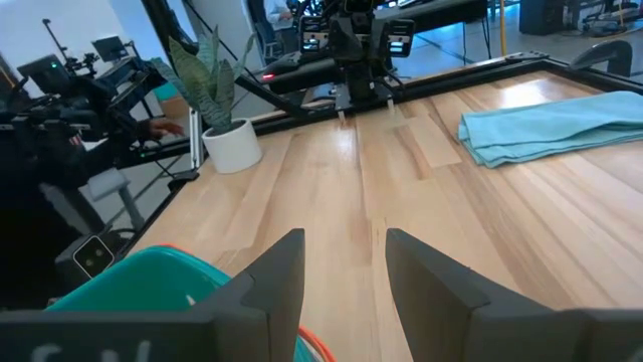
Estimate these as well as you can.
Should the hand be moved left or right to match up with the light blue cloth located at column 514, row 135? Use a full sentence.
The light blue cloth is positioned to the gripper's right.
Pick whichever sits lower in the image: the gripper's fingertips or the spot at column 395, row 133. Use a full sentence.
The gripper's fingertips are lower in the image.
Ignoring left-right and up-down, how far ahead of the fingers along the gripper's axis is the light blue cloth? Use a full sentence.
Counting only the direction the gripper points, the light blue cloth is ahead of the jaw tips by 337 mm.
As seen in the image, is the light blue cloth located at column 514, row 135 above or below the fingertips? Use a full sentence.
The light blue cloth located at column 514, row 135 appears above the fingertips in the image.
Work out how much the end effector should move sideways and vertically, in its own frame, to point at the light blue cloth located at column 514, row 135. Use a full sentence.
The alignment correction needed for the light blue cloth located at column 514, row 135 in gripper coordinates is 254 mm to the right and 38 mm down.
